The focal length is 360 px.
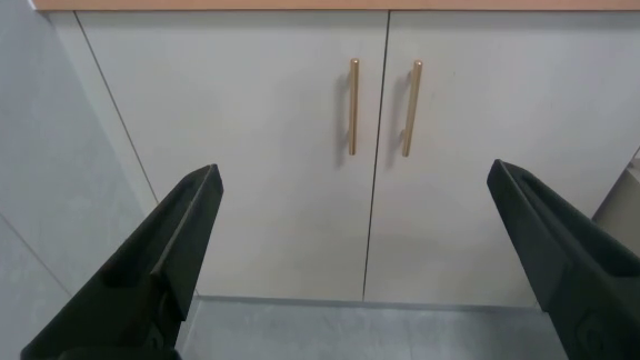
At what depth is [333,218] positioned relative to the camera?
0.682 metres

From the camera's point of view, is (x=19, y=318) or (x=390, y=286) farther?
(x=390, y=286)

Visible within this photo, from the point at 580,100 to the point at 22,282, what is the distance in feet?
2.582

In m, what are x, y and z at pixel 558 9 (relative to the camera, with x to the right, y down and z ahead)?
(0.280, -0.201, 0.413)

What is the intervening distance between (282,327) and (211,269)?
0.262m

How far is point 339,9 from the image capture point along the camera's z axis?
1.433ft

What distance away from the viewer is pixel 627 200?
56.3cm

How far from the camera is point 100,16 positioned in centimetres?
47.4

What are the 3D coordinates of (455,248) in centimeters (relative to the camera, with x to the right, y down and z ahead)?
(27.3, 13.8, 71.0)

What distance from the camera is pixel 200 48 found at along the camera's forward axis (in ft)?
1.602

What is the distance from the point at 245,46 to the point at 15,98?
288 millimetres

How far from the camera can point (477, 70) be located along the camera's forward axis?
47.5 centimetres

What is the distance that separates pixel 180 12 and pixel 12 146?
0.866 feet

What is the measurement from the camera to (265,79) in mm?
510

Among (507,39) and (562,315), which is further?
(507,39)

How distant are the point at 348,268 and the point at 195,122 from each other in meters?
0.438

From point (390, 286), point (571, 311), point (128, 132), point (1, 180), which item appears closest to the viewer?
point (571, 311)

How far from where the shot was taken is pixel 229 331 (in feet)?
3.029

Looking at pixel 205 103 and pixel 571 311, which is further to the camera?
pixel 205 103

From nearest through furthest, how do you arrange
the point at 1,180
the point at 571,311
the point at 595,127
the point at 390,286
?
1. the point at 571,311
2. the point at 1,180
3. the point at 595,127
4. the point at 390,286

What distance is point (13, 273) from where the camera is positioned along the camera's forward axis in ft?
1.465

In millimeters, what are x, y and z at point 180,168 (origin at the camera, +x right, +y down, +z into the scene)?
(-242, -20, 628)

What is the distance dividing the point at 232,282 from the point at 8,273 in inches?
18.15
